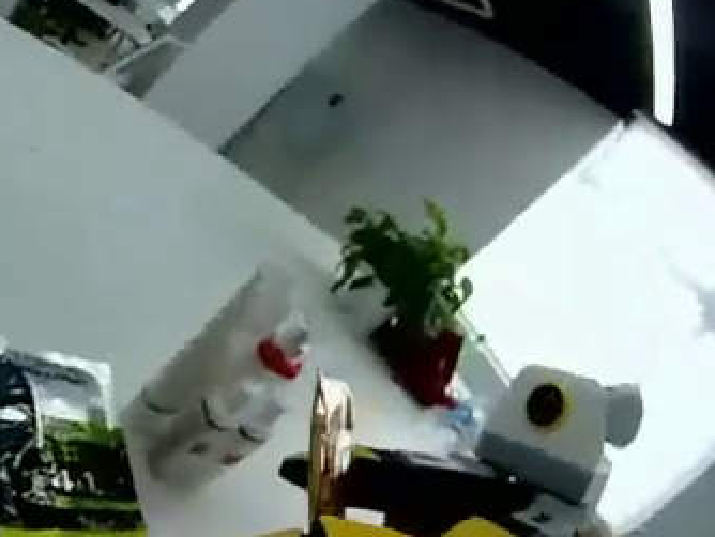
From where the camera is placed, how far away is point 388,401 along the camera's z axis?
94.1 centimetres

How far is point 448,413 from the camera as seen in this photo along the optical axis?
1.277 m

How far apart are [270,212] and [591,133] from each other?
2246 millimetres

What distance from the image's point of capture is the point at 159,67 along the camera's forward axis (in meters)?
2.517

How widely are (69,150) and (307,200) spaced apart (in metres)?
2.771

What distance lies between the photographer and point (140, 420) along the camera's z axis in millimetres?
326

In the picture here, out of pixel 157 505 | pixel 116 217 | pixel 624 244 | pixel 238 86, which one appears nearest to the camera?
pixel 157 505

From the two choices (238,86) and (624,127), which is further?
(238,86)

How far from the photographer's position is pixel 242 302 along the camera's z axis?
0.302m

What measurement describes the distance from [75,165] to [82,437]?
0.448m

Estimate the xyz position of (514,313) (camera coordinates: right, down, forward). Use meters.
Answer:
(0.901, 0.235, 2.469)

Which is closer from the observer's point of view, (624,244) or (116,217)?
(116,217)

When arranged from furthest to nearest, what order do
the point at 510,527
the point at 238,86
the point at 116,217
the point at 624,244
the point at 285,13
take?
the point at 238,86, the point at 285,13, the point at 624,244, the point at 116,217, the point at 510,527

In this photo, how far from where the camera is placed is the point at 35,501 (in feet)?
0.663

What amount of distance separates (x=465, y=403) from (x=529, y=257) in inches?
59.29

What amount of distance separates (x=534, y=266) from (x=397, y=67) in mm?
1888

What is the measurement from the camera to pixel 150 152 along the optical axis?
33.42 inches

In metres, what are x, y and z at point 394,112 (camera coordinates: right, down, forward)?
(0.302, -1.147, 3.210)

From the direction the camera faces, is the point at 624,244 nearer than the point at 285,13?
Yes

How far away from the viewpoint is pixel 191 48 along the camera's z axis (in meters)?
2.481

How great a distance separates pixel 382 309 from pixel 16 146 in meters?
0.928

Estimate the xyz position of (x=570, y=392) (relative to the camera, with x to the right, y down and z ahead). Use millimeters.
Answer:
(117, 62, 219)

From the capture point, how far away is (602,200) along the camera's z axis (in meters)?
2.393
